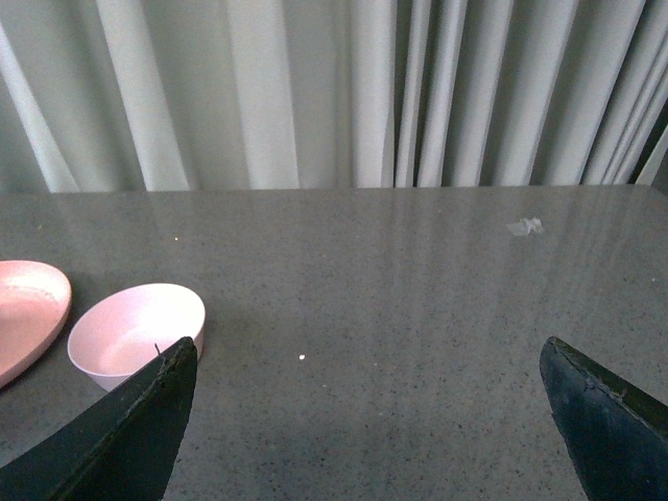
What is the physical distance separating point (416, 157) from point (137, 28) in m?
0.468

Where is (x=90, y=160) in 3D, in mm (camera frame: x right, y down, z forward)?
(-424, -166, 717)

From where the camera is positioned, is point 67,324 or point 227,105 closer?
point 67,324

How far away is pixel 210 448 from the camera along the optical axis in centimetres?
32.6

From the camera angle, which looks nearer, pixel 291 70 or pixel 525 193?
pixel 291 70

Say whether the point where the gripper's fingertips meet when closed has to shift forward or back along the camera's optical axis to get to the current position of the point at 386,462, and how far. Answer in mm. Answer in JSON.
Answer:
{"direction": "forward", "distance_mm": 215}

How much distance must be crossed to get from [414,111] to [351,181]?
0.552 ft

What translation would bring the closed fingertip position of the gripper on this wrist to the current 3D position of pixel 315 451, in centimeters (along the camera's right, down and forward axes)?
(-2.2, 13.1, 22.4)

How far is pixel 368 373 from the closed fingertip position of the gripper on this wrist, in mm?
304

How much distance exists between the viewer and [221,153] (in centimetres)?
73.1

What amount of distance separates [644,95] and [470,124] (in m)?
0.258

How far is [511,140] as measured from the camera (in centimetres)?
68.9

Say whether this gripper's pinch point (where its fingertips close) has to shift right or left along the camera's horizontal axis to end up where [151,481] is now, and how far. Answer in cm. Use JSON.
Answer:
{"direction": "left", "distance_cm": 4.3}

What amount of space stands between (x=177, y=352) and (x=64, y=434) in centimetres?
2.6

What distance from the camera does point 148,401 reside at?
0.076 m

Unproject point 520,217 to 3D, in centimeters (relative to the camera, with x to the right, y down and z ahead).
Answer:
(29.6, -6.0, 65.8)

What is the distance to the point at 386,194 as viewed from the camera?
2.411 feet

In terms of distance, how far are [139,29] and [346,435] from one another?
604 mm

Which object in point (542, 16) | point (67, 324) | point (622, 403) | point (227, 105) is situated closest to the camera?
point (622, 403)

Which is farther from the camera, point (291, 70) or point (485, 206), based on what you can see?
point (485, 206)

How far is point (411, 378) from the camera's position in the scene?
38.5 cm

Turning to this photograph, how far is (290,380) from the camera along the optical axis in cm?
38.3

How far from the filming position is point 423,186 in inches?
29.41

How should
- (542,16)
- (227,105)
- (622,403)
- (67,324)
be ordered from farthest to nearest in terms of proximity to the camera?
(227,105)
(542,16)
(67,324)
(622,403)

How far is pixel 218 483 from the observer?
0.302 m

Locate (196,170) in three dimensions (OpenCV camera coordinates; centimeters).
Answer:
(-24.8, -15.3, 74.7)

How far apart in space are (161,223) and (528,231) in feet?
1.838
